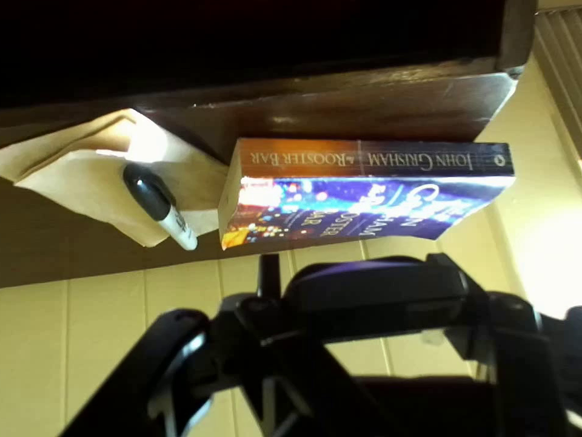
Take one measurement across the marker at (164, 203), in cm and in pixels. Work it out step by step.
Actual size ≈ 2.0 cm
Edges: (148, 215), (173, 197)
Apparent size = √((173 − 148)² + (215 − 197)²) = 31 px
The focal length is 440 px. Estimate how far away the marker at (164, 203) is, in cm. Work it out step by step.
Distance = focal length × actual size ÷ apparent size = 440 × 2.0 ÷ 31 = 28.4 cm
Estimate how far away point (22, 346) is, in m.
0.463
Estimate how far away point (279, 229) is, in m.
0.337
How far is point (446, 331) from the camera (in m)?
0.145
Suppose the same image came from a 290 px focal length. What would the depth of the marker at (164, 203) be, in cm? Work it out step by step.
Distance = focal length × actual size ÷ apparent size = 290 × 2.0 ÷ 31 = 18.7 cm
